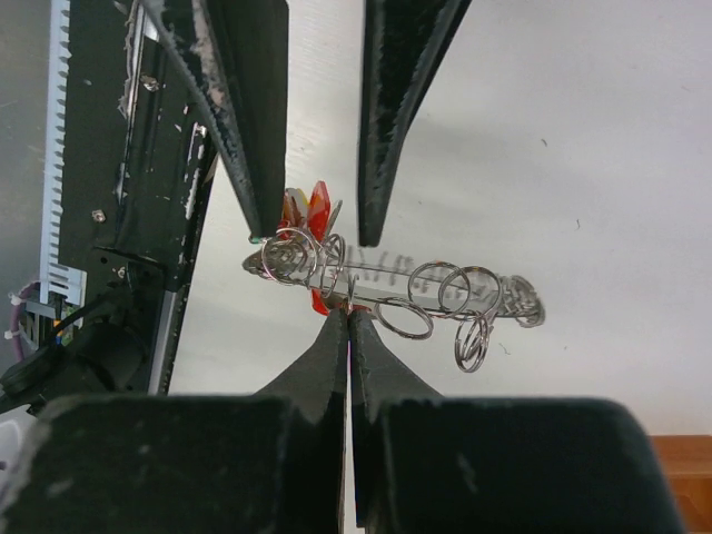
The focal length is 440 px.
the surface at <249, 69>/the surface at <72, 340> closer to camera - the surface at <249, 69>
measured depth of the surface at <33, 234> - 39.5 cm
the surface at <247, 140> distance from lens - 9.0 cm
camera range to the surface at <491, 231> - 37.7 cm
